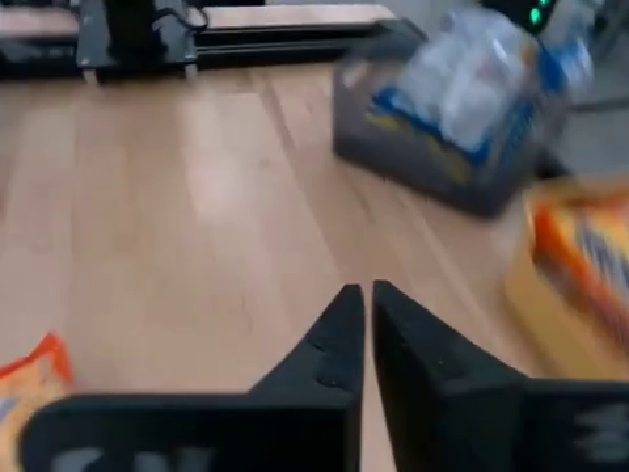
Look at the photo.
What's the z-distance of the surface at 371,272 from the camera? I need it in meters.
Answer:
Around 0.332 m
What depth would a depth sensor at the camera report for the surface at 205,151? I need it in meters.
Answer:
Around 0.408 m
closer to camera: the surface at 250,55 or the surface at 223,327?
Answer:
The surface at 223,327
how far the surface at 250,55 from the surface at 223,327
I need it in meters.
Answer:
Around 0.372 m
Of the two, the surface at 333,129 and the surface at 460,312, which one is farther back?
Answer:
The surface at 333,129
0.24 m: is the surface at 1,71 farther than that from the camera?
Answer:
Yes
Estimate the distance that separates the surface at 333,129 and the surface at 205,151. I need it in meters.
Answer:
Around 0.125 m
